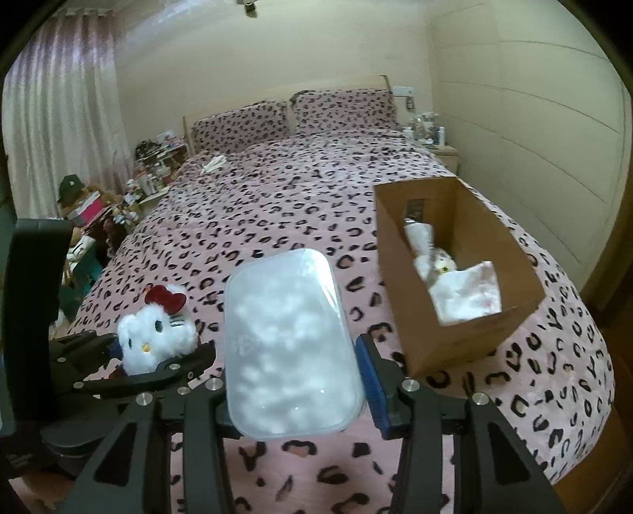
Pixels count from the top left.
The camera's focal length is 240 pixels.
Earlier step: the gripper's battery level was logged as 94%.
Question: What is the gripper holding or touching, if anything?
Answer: A translucent plastic container

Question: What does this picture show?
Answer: A gripper is positioned around a translucent plastic container above a bed with pink leopard-print bedding, with a white plush toy and an open cardboard box nearby.

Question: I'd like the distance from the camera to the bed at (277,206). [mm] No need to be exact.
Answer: about 704 mm

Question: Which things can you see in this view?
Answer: There is a bed with two pillows, a translucent container, a cardboard box, a white plush toy with a red bow, a curtain and cluttered bedside tables.

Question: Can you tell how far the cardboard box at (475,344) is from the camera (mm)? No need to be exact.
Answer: about 232 mm

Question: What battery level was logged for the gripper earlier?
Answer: 94%

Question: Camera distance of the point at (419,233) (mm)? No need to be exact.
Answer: about 321 mm

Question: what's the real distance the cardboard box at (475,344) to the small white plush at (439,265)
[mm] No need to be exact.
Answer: about 170 mm

